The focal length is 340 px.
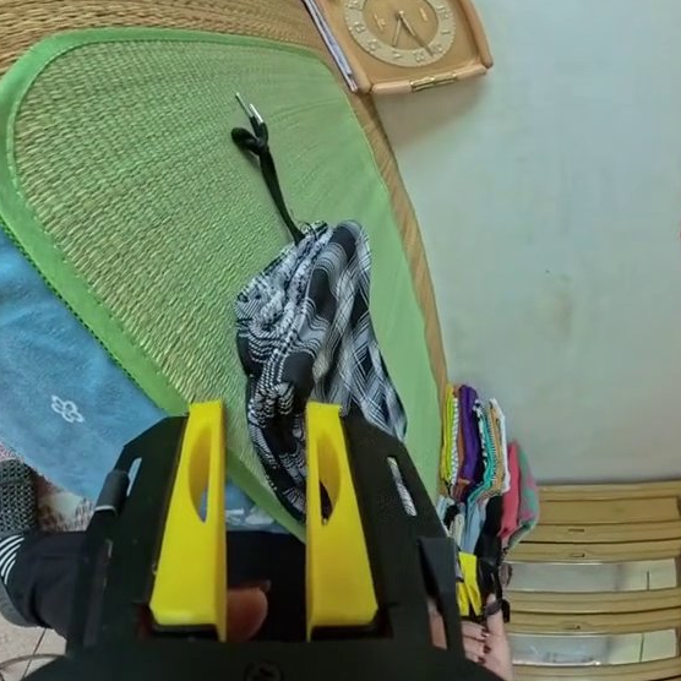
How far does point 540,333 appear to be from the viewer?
139.4 centimetres

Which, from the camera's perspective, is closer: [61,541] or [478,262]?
[61,541]

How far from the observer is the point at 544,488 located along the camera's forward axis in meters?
1.885

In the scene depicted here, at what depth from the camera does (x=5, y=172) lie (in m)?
0.109

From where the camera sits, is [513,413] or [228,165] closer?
[228,165]

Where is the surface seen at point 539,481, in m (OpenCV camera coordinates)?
(1.313, 0.808, 1.929)

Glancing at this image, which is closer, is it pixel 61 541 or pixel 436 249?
pixel 61 541

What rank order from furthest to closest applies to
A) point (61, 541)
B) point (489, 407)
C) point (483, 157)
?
point (489, 407), point (483, 157), point (61, 541)

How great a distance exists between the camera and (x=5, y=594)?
0.327 m

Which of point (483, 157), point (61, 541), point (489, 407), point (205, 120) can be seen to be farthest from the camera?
point (489, 407)

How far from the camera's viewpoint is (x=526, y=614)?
1.382 metres

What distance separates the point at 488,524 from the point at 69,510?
5.611ft

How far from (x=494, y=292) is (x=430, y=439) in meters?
0.669

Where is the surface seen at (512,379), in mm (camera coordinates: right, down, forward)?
(821, 147, 1564)

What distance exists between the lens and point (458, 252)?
1.298 metres

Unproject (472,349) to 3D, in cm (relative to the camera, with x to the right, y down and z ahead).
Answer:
(59.2, 2.3, 153.1)

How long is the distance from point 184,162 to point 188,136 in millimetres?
31

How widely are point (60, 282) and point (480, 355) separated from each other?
1602mm

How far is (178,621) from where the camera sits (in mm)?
46

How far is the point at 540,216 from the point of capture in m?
1.126

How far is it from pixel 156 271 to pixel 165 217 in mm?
44

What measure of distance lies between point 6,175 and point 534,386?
6.007 feet

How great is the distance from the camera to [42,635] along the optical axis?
1.315 ft
